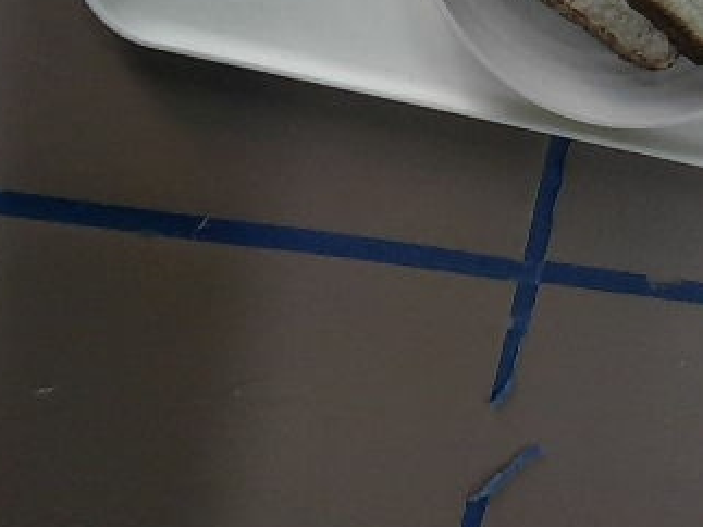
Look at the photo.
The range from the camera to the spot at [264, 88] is 383 mm.
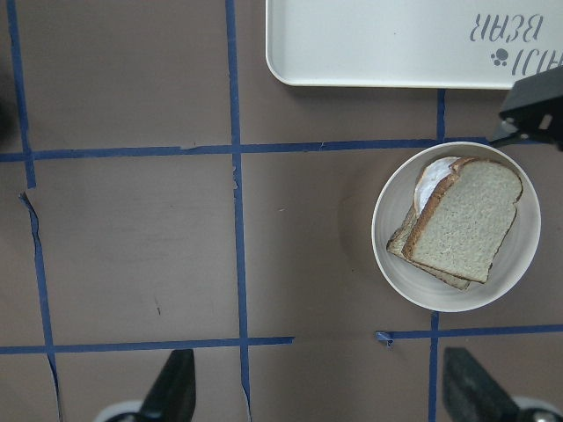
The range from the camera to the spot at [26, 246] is 489 mm.
